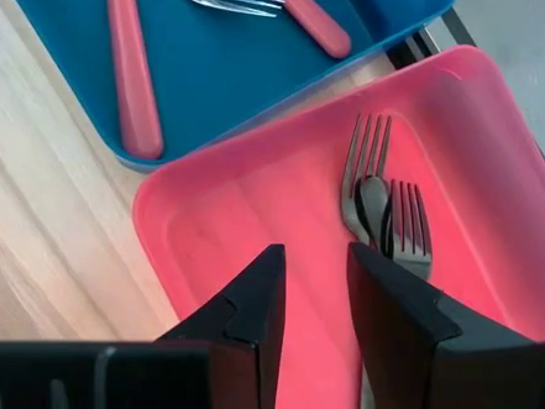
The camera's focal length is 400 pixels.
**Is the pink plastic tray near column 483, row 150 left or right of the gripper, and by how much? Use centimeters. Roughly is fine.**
10cm to the right to line up with the pink plastic tray near column 483, row 150.

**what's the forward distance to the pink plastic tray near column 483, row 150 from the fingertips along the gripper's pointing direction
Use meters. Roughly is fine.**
0.12m more.

